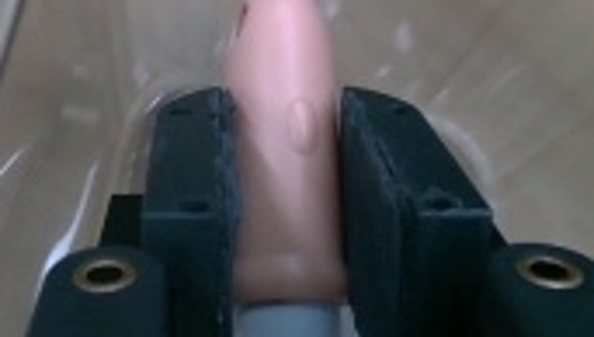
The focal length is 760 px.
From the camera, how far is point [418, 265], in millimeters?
74 mm.
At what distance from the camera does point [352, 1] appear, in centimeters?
28.1 cm.
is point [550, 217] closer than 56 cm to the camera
Yes.
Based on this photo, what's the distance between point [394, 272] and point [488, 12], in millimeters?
167 mm.
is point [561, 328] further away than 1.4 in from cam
Yes.
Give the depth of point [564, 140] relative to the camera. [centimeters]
24.8 cm.
